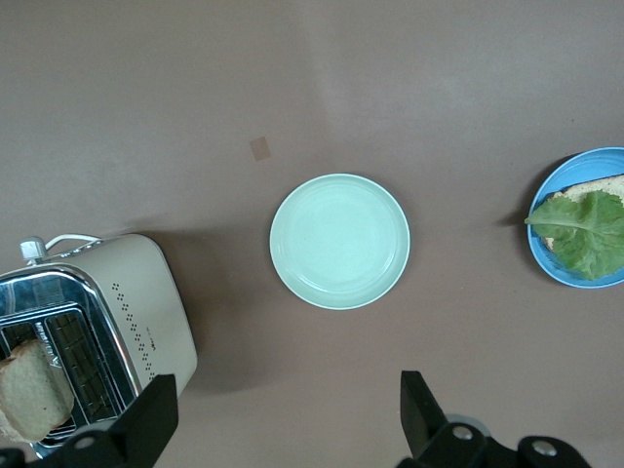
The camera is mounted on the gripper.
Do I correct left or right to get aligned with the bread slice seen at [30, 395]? left
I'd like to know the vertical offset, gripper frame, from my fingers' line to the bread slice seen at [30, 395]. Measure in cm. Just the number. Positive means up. -13.0
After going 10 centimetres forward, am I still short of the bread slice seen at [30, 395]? yes
